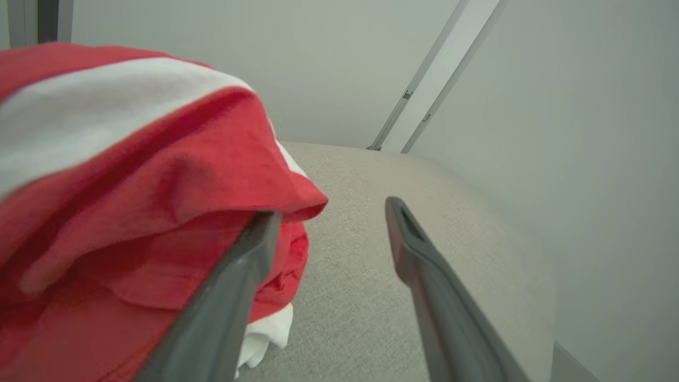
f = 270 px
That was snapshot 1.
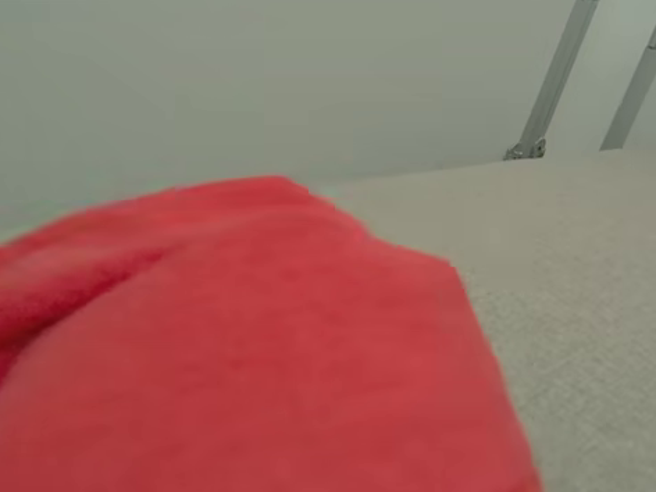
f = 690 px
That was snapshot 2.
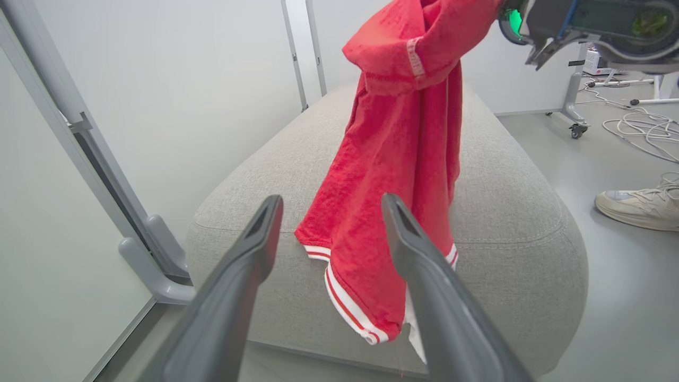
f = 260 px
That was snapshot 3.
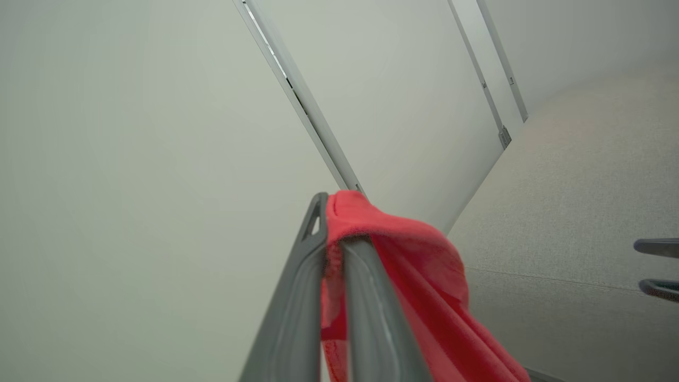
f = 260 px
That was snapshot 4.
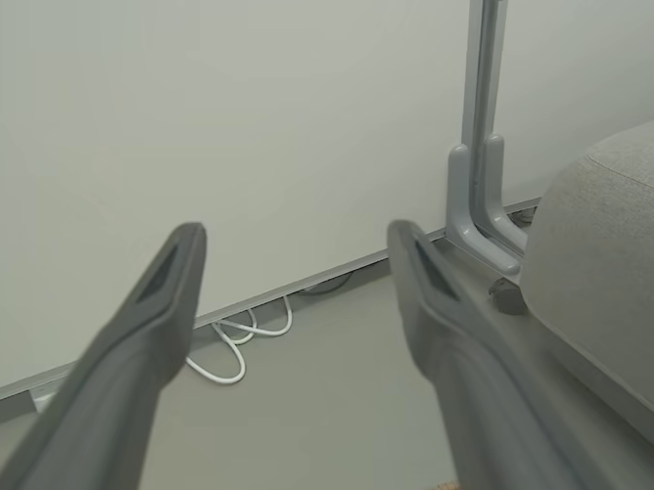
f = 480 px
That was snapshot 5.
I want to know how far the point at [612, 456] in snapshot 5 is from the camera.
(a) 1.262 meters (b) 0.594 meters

b

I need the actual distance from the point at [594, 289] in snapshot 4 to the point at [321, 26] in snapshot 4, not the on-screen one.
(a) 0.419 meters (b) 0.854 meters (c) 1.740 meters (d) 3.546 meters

b

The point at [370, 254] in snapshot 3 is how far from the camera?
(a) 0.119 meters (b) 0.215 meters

b

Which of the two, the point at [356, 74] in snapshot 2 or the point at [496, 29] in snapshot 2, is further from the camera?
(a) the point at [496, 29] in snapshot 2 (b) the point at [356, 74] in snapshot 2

a

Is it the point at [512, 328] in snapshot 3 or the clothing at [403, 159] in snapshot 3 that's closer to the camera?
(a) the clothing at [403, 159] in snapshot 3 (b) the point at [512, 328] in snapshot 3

a

